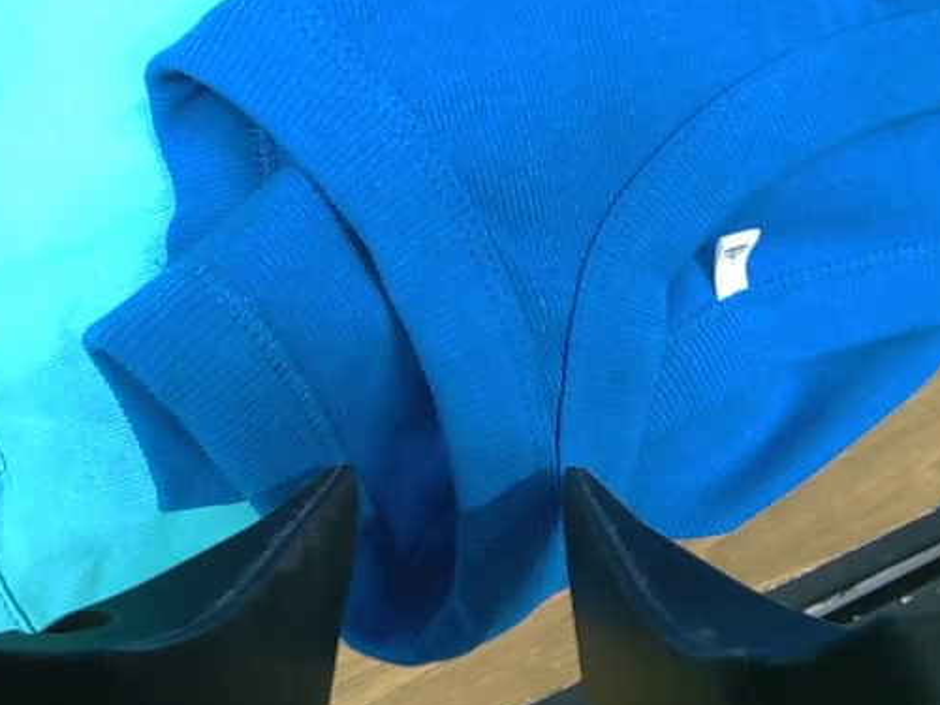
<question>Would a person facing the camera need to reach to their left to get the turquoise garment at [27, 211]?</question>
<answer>no</answer>
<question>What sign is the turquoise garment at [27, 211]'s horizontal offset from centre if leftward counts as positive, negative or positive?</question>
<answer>positive</answer>
